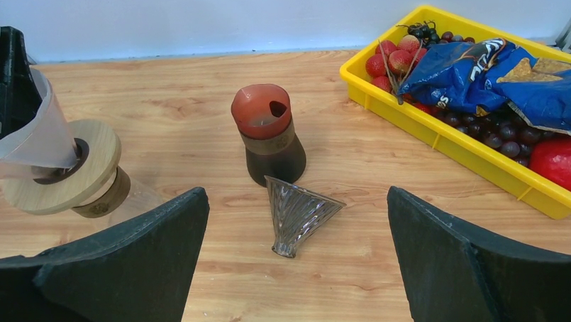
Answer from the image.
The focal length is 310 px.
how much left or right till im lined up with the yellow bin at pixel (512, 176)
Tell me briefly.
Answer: For the yellow bin: 274 mm to the right.
